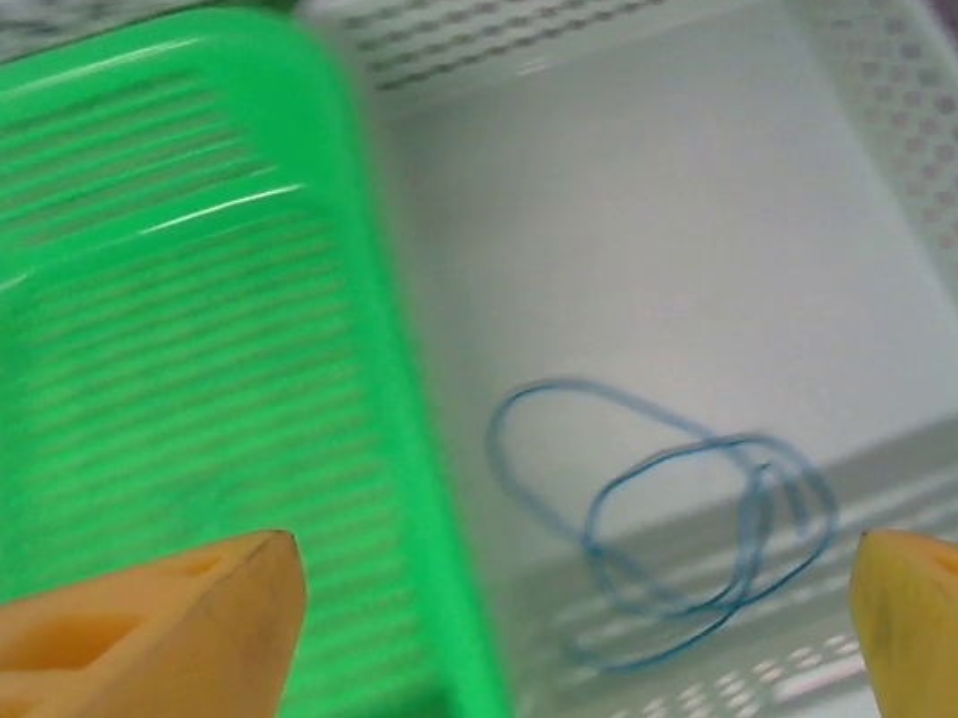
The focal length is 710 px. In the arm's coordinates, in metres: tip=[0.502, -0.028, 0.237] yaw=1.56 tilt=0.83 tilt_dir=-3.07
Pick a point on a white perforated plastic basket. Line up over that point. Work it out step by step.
White perforated plastic basket: at (699, 167)
Where the gripper would land: (621, 572)
Gap right in the image ≈ 0.046 m
Gap up in the image ≈ 0.194 m
Image right, in the arm's axes = (cos(yaw), sin(yaw)) = (cos(1.56), sin(1.56)) = (0.011, 1.000)
Image up, in the arm's axes = (-sin(yaw), cos(yaw)) = (-1.000, 0.011)
Move = gap right · image right + gap up · image up = 0.046 · (0.011, 1.000) + 0.194 · (-1.000, 0.011) = (-0.193, 0.048) m
New position = tip + move = (0.502, -0.028) + (-0.193, 0.048) = (0.309, 0.020) m
Distance to move = √((-0.193)² + 0.048²) = 0.199 m
Lined up to begin with (within 0.02 m)? 0.199 ≥ 0.02, so no
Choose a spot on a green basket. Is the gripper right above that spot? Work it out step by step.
Green basket: at (208, 382)
Where the gripper would land: (621, 572)
Gap right in the image ≈ -0.198 m
Gap up in the image ≈ 0.088 m
Image right, in the arm's axes = (cos(yaw), sin(yaw)) = (cos(1.56), sin(1.56)) = (0.011, 1.000)
Image up, in the arm's axes = (-sin(yaw), cos(yaw)) = (-1.000, 0.011)
Move = gap right · image right + gap up · image up = -0.198 · (0.011, 1.000) + 0.088 · (-1.000, 0.011) = (-0.090, -0.197) m
New position = tip + move = (0.502, -0.028) + (-0.090, -0.197) = (0.412, -0.225) m
Distance to move = √((-0.090)² + (-0.197)²) = 0.217 m
Lined up (within 0.02 m)? 0.217 ≥ 0.02, so no
